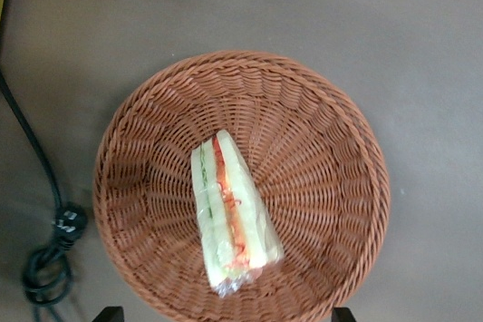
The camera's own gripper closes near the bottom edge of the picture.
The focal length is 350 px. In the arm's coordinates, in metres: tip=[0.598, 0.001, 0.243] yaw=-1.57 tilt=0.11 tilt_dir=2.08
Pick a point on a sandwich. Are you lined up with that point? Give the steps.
Sandwich: at (230, 216)
Spot straight below the gripper: (256, 227)
Offset right in the picture ~ -0.023 m
Offset up in the picture ~ 0.007 m
Picture right, in the arm's axes = (cos(yaw), sin(yaw)) = (cos(-1.57), sin(-1.57)) = (0.001, -1.000)
Picture up, in the arm's axes = (-sin(yaw), cos(yaw)) = (1.000, 0.001)
Move = offset right * picture right + offset up * picture up = -0.023 * (0.001, -1.000) + 0.007 * (1.000, 0.001) = (0.007, 0.023) m
New position = tip + move = (0.598, 0.001) + (0.007, 0.023) = (0.605, 0.024) m
Distance to move = sqrt(0.007**2 + 0.023**2) = 0.024 m
Lined up (within 0.02 m)? 0.024 >= 0.02, so no
